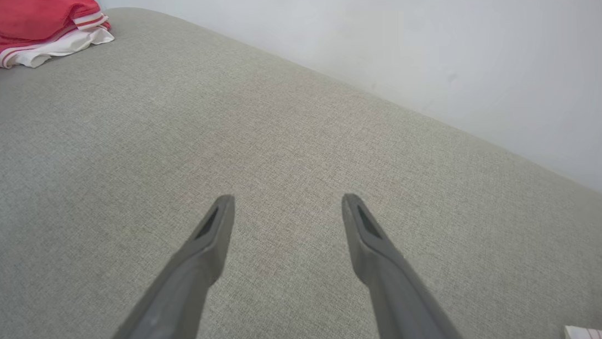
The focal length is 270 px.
what is distance of the spot at pixel (492, 83) to the camera
(Unit: inches) Format: JSON
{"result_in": 15.5}
Need depth of the spot at pixel (537, 247) from the camera. (Unit: inches) Format: JSON
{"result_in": 8.5}
Is the camera more than 6 in away from the spot at pixel (61, 20)? Format: JSON
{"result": true}
